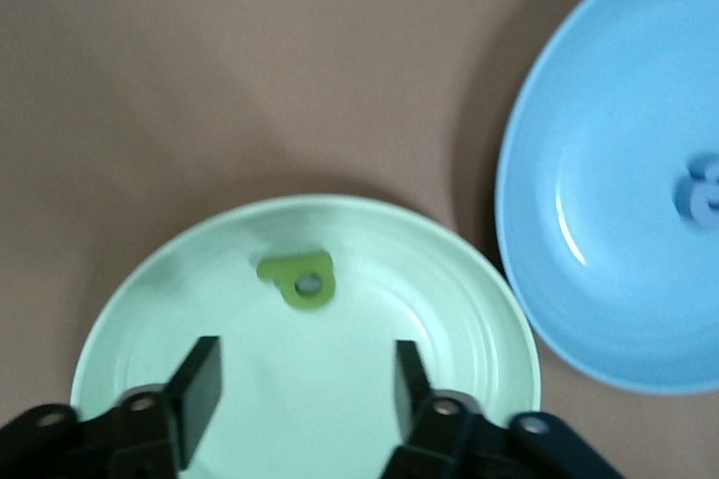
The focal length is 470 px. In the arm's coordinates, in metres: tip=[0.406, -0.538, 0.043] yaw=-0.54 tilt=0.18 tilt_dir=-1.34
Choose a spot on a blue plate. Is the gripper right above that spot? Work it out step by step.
Blue plate: pixel (607, 180)
Spot straight below the gripper: (301, 319)
Offset right in the image ~ 0.138 m
Offset up in the image ~ 0.056 m
Image right, in the arm's axes = (cos(yaw), sin(yaw)) = (cos(-0.54), sin(-0.54)) = (0.858, -0.514)
Image up, in the arm's axes = (-sin(yaw), cos(yaw)) = (0.514, 0.858)
Move = offset right * image right + offset up * image up = 0.138 * (0.858, -0.514) + 0.056 * (0.514, 0.858) = (0.147, -0.023) m
Goal = tip + move = (0.406, -0.538) + (0.147, -0.023) = (0.553, -0.561) m
Distance to move = sqrt(0.147**2 + (-0.023)**2) = 0.149 m
Lined up (within 0.02 m)? 0.149 >= 0.02, so no
